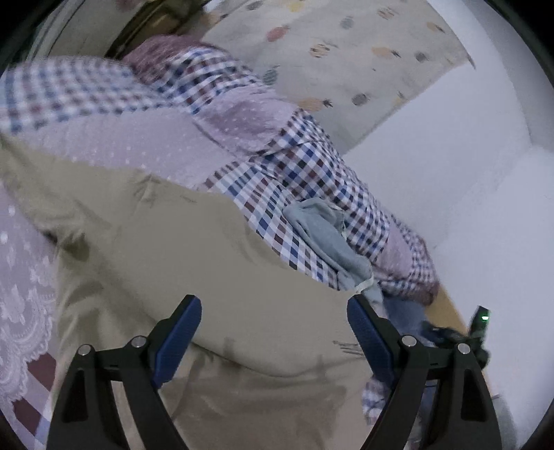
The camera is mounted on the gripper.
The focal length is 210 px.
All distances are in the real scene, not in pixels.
Find the distance between the spot at (182, 332) and the spot at (353, 215). 78.7 cm
Between the smaller cloth and the spot at (112, 268), which is nearer the lens? The spot at (112, 268)
What depth does the camera see the garment at (194, 263) at? 24.5 cm
